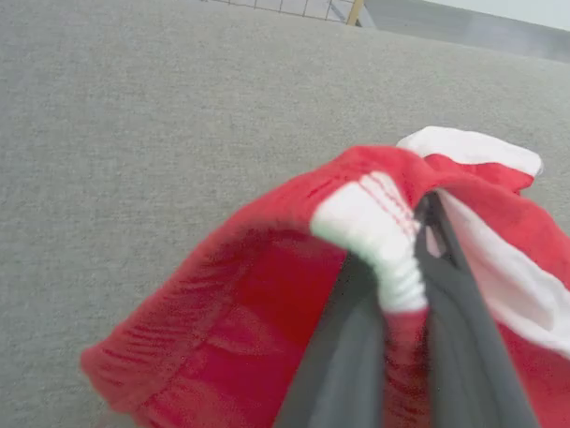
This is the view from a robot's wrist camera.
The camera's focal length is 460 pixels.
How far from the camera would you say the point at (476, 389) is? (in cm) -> 5.9cm
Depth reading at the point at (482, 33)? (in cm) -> 119.0cm
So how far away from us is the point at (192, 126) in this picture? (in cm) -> 29.0cm
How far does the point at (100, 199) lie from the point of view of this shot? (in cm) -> 25.0cm
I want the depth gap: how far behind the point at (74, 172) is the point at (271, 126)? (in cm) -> 4.9cm
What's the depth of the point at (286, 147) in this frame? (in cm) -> 29.5cm
